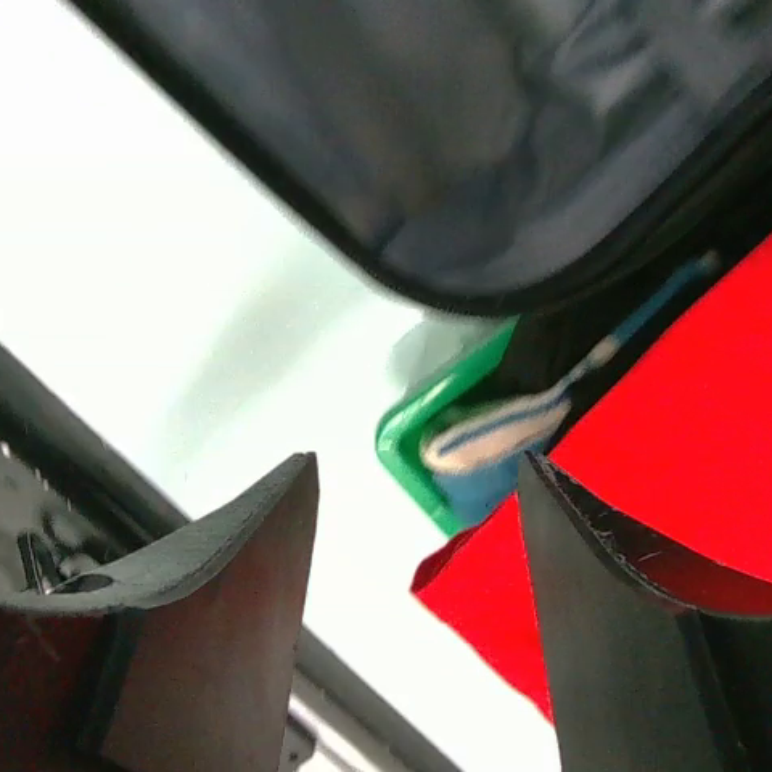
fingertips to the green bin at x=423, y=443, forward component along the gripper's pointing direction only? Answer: 7.5 cm
